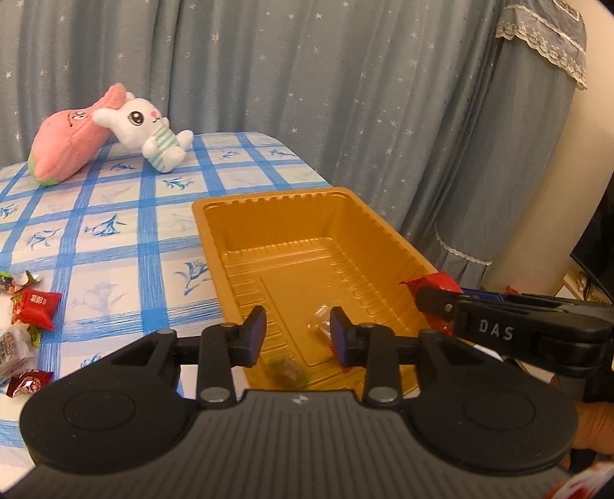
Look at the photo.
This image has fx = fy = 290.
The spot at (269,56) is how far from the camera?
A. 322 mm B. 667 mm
B
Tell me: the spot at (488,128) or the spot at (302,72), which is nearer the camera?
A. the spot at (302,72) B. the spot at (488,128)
A
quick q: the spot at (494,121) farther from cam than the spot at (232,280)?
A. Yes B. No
A
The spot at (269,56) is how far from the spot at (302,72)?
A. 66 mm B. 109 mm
B
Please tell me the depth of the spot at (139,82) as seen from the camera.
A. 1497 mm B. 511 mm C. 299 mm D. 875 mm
B
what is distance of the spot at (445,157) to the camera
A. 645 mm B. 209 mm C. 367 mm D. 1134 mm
D
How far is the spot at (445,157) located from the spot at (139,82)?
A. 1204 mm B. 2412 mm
A
